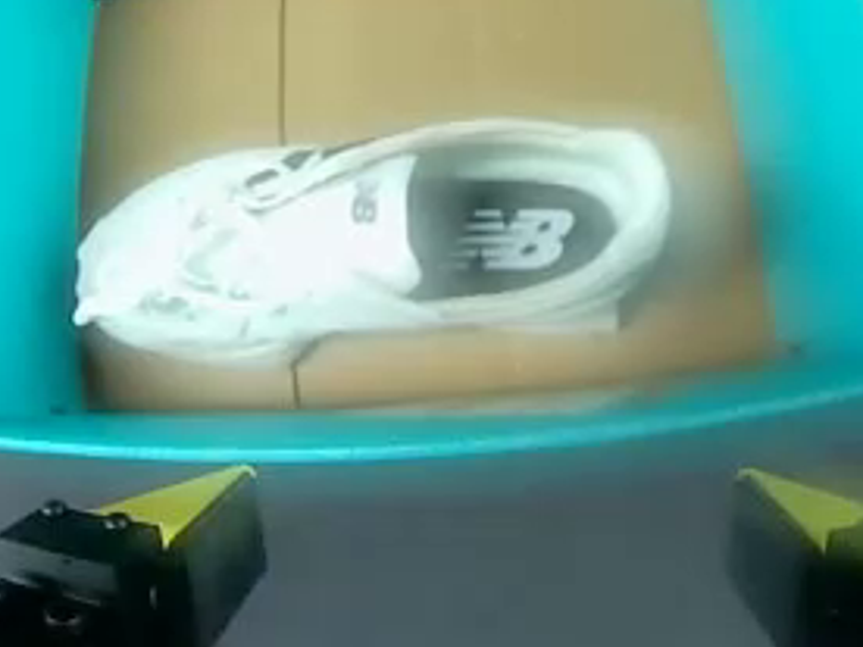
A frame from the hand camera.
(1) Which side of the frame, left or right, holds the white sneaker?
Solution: left
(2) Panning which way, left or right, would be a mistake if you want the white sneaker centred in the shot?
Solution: right
